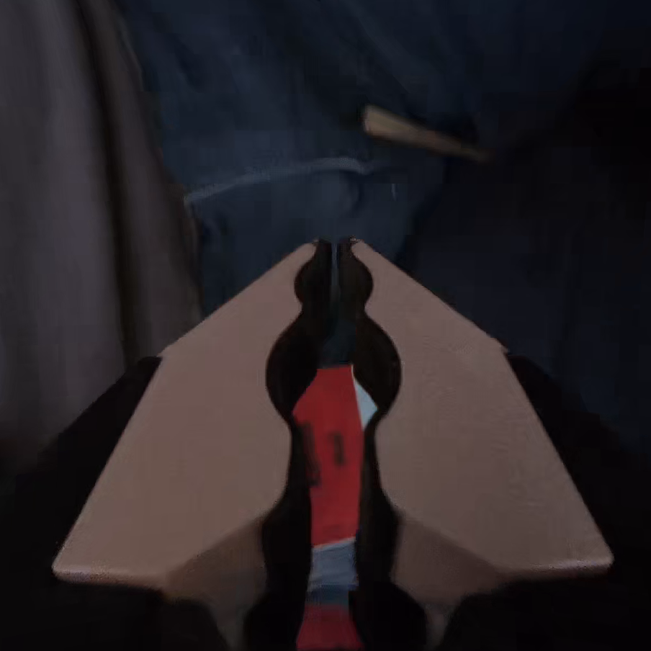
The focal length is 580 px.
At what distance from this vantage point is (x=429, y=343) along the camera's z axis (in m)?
0.099

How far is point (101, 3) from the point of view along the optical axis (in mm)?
162

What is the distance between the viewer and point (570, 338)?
0.752 ft

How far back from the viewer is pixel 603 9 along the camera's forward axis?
0.643 ft

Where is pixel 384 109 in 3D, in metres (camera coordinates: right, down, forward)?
(0.022, -0.081, 0.211)

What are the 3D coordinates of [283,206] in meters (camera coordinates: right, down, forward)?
(-0.014, -0.039, 0.184)

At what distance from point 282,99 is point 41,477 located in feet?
0.443

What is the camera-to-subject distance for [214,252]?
0.187m

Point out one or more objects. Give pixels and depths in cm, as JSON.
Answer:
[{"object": "small wooden stick", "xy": [415, 130], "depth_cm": 22.1}]

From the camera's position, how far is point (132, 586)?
0.214 ft

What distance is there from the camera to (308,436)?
0.462 feet

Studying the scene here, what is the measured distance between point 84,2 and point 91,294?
8.1cm

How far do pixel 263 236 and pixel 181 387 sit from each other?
105 mm

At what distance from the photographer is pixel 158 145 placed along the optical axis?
17.4 cm
